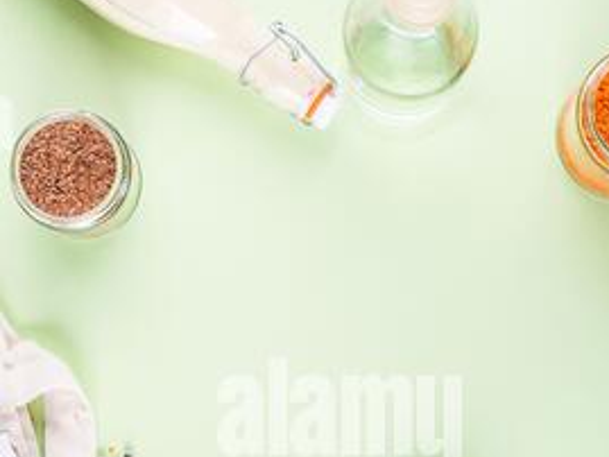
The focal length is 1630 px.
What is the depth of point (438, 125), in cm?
118.8
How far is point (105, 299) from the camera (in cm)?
120.4
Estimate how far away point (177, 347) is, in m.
1.204
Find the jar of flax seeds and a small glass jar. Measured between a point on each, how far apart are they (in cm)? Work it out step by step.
Jar of flax seeds: at (75, 175), depth ≈ 114.6 cm
Small glass jar: at (408, 41), depth ≈ 112.3 cm
Difference in the image plane ≈ 24.9 cm
Depth difference = 114.6 - 112.3 = 2.3 cm
Total distance = √(difference in the image plane² + depth difference²) = √(24.9² + 2.3²) = 25.0 cm
